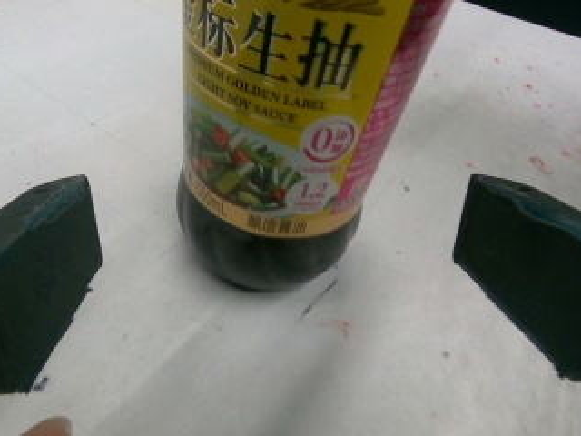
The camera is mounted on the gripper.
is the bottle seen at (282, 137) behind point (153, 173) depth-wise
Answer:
No.
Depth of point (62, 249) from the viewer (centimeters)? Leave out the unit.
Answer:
7.2
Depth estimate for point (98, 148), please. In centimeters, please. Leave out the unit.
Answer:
17.7
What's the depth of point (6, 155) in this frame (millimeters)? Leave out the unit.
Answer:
162
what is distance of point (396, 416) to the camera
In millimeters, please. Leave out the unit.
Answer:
124
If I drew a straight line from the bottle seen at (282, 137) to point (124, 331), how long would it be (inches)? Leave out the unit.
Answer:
3.2
